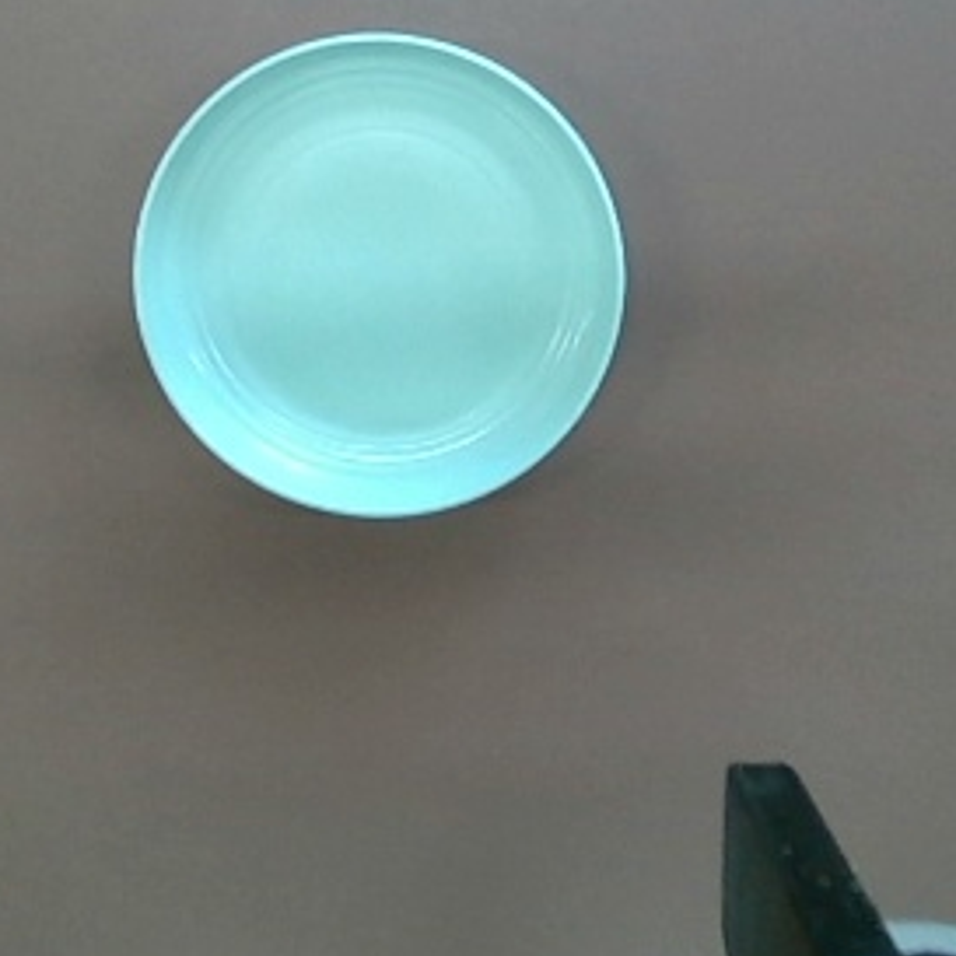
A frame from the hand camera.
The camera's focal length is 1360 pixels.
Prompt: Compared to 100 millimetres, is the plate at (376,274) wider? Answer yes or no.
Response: yes

